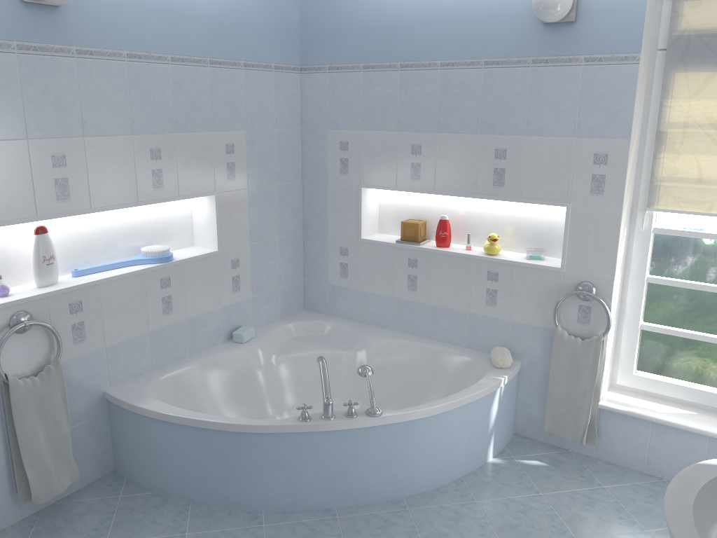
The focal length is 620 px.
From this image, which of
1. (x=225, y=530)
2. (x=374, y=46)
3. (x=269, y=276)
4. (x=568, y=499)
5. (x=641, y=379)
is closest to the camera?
(x=225, y=530)

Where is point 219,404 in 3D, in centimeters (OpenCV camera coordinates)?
(-77, 76, 346)

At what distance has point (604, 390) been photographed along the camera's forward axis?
3.28 metres

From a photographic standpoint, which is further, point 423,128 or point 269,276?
point 269,276

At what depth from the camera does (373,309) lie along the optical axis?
12.9 ft

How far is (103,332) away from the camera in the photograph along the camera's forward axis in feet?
9.82

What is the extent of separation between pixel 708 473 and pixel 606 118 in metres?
1.78

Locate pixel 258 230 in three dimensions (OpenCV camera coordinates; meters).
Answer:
(-0.61, -0.24, 3.78)

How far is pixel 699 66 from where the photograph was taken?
282cm

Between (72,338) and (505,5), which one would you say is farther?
(505,5)

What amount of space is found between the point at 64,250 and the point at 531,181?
2.34 m

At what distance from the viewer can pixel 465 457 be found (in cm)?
313

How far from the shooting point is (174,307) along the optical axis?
10.9 ft

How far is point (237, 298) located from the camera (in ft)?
12.2

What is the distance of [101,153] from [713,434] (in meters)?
3.13

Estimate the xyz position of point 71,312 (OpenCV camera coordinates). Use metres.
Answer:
(-1.31, 0.20, 2.84)

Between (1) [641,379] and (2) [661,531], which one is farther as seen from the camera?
(1) [641,379]

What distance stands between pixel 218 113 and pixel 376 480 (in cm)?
208

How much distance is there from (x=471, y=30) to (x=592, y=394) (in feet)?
6.46

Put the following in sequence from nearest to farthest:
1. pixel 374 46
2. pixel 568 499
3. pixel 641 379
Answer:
pixel 568 499 → pixel 641 379 → pixel 374 46

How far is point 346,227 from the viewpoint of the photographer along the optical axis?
393cm

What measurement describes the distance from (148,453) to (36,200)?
49.8 inches

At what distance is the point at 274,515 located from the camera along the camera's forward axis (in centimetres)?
283
